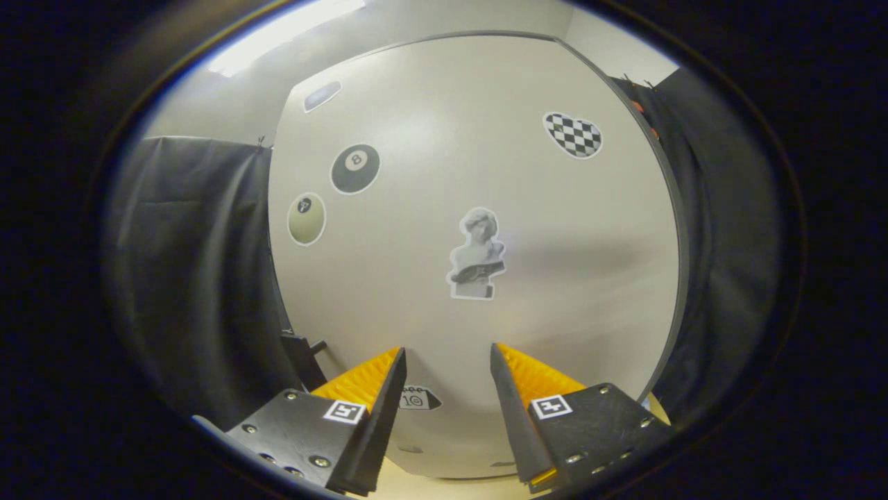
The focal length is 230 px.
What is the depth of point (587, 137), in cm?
11.6
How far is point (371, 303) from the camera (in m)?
0.139
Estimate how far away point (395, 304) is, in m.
0.137
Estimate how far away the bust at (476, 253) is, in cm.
13.5
